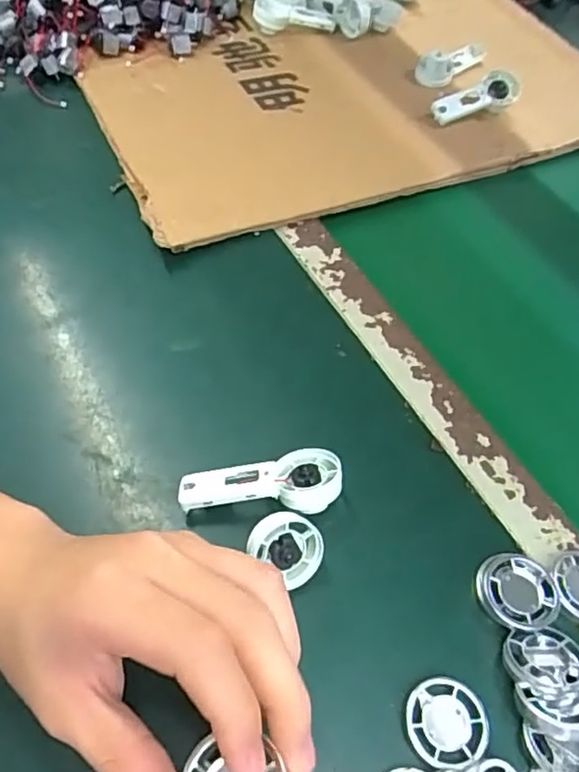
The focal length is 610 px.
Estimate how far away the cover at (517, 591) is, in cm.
33.3
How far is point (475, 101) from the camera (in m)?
0.601
